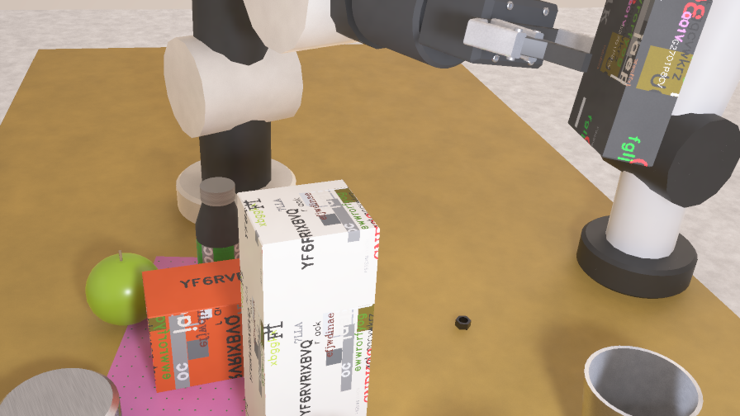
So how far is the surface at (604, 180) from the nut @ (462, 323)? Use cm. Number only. 228.7
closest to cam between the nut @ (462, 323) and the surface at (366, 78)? nut @ (462, 323)
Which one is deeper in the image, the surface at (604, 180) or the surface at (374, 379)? surface at (604, 180)
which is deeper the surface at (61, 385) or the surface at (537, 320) surface at (537, 320)
